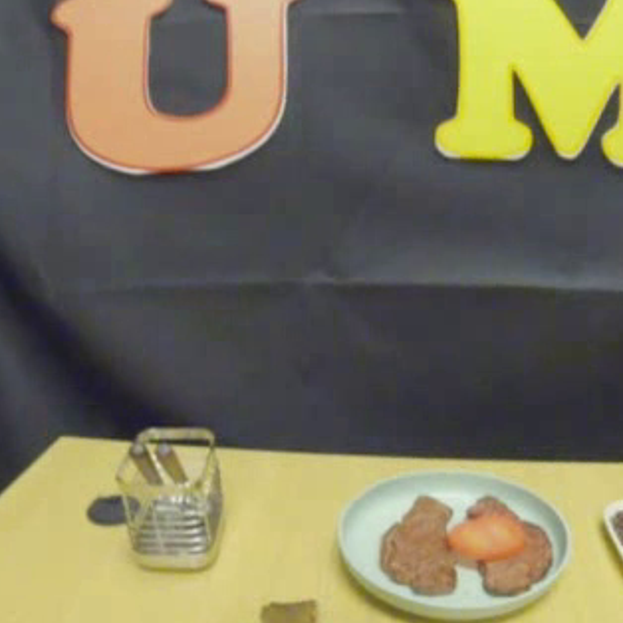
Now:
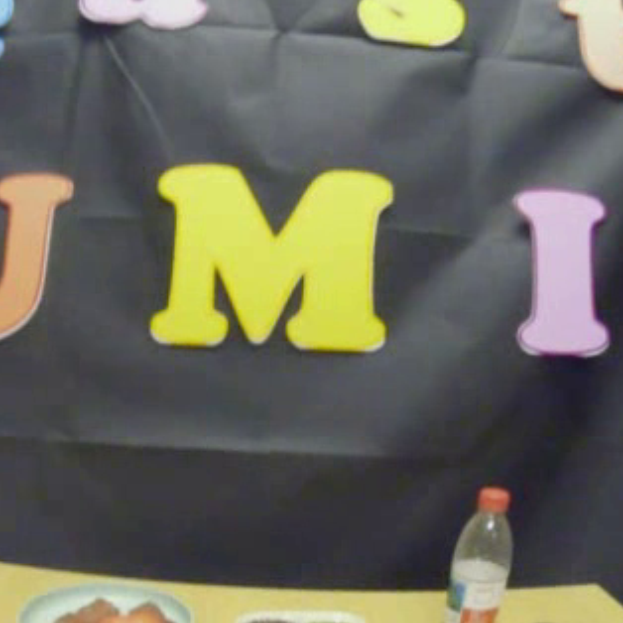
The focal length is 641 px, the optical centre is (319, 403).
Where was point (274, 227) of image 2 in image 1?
[579, 28]
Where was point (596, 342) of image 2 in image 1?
out of view
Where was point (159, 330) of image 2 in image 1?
[446, 142]
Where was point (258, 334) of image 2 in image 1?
[570, 148]
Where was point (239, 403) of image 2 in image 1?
[547, 232]
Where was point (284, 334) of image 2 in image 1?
[600, 149]
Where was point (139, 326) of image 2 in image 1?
[420, 137]
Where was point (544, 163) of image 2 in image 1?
out of view
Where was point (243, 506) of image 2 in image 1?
[562, 363]
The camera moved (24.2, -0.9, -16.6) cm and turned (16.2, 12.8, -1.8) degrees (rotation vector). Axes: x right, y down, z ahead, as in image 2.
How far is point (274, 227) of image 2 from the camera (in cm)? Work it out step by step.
Same point in image 1: (579, 28)
Lens distortion: too large to triangulate
Depth ≈ 93.7 cm
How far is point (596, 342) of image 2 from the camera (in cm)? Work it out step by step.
Same point in image 1: out of view, so can't triangulate
Depth ≈ 97.7 cm
